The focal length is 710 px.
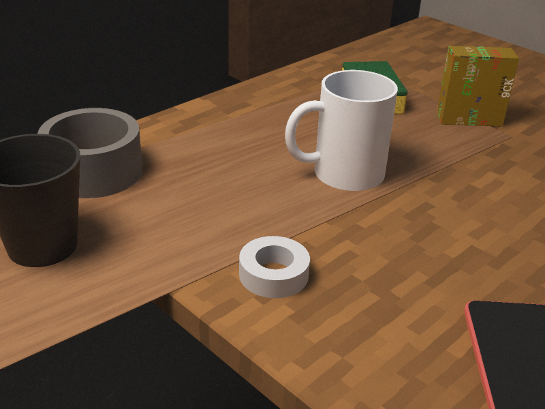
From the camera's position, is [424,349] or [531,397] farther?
[424,349]

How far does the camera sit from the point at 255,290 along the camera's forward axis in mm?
573

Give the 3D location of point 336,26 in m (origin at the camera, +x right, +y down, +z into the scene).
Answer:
(0.243, -0.676, 2.691)

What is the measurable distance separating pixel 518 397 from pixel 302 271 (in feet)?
0.608

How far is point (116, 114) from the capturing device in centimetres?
72.1

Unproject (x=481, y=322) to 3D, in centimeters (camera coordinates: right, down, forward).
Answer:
(16.2, 9.1, 54.6)

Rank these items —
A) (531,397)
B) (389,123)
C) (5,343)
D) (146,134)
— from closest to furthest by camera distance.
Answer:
(531,397) → (5,343) → (389,123) → (146,134)

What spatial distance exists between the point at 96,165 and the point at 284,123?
9.77 inches

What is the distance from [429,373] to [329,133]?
26.5 cm

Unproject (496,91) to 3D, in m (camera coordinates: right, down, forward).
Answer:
(0.257, -0.130, 0.810)

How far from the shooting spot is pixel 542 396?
48.7 cm

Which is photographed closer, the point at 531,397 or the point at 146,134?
the point at 531,397

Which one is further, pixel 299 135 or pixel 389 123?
pixel 299 135

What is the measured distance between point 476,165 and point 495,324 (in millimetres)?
259

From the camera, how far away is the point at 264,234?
0.641m

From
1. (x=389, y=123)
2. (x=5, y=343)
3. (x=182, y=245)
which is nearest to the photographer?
(x=5, y=343)

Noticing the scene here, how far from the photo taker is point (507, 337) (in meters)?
0.533

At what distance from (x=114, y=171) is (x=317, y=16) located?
204.6 cm

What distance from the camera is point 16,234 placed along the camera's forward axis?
0.567m

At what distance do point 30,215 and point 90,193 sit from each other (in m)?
0.126

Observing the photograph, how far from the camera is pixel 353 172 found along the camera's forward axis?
27.39 inches

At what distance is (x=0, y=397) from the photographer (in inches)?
51.58

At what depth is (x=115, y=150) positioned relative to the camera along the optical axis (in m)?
0.664
